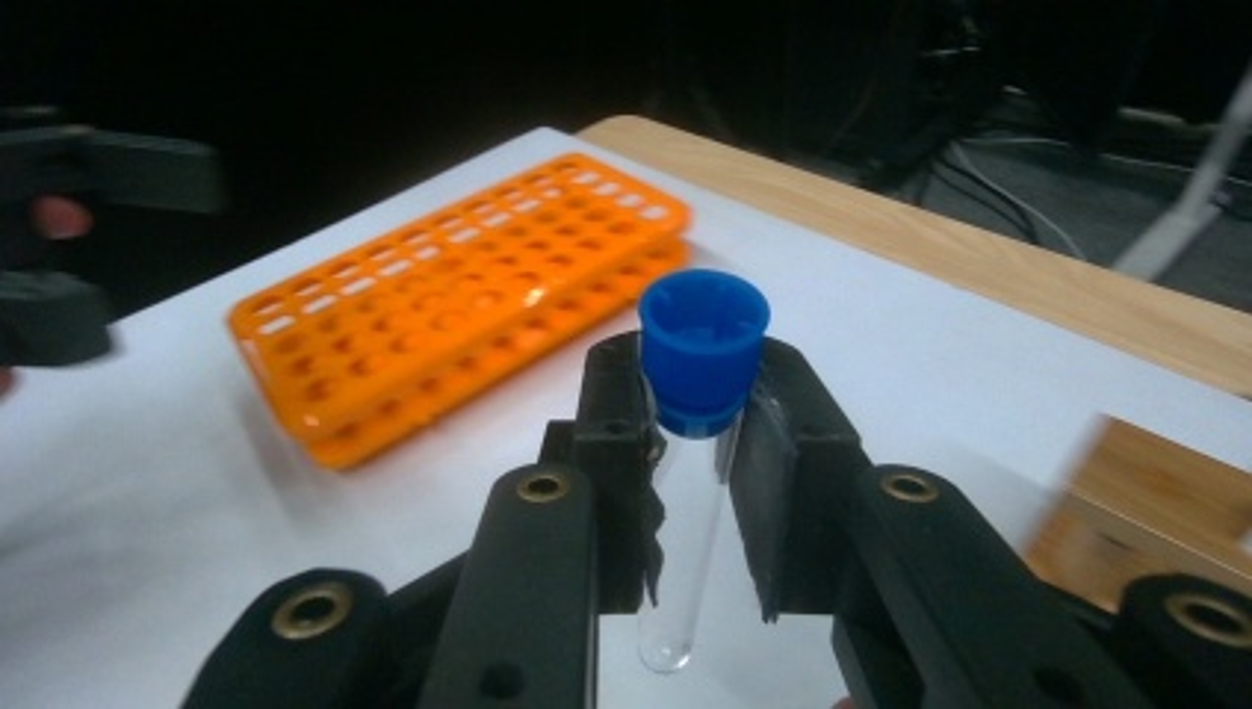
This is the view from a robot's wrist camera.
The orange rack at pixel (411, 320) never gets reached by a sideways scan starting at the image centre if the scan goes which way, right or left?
right

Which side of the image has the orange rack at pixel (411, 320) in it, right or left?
left

